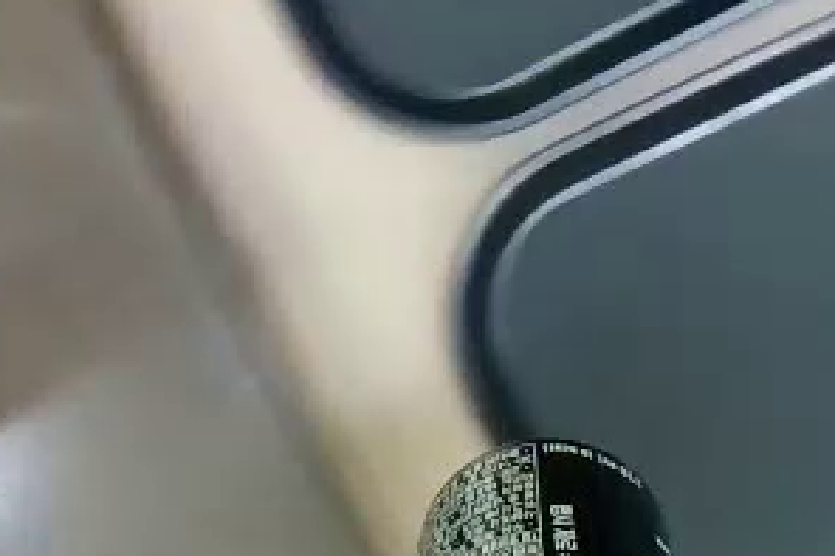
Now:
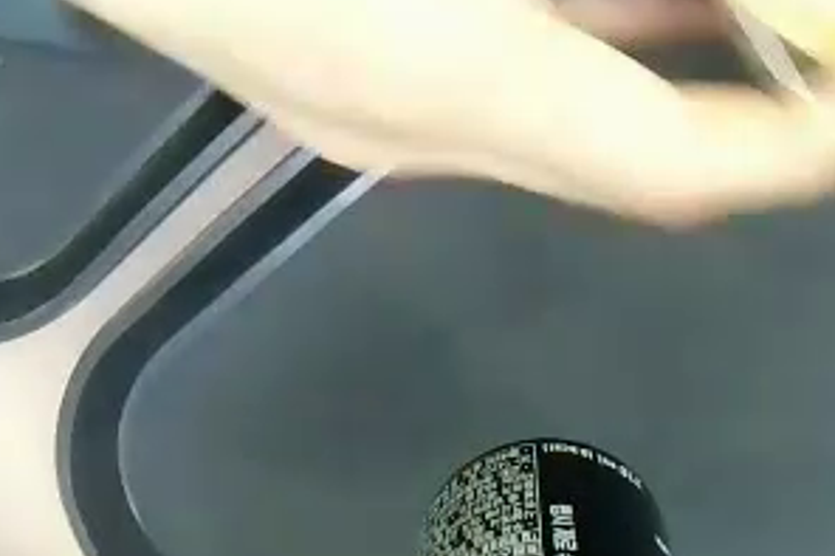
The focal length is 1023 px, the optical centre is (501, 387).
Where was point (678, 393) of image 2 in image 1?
out of view
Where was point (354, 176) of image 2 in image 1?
[751, 97]
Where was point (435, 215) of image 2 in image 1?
[801, 141]
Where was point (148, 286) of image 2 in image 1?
[569, 136]
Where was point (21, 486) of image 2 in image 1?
[390, 277]
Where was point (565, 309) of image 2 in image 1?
out of view
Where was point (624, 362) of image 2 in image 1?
out of view
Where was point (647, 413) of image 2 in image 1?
out of view
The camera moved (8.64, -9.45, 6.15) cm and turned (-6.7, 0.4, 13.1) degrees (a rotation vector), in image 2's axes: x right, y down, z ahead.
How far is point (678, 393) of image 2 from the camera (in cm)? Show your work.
Same point in image 1: out of view, so can't triangulate
Depth by eye ≈ 26.0 cm
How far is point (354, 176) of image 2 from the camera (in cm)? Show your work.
Same point in image 1: (751, 97)
Lens distortion: too large to triangulate
Depth by eye ≈ 24.0 cm
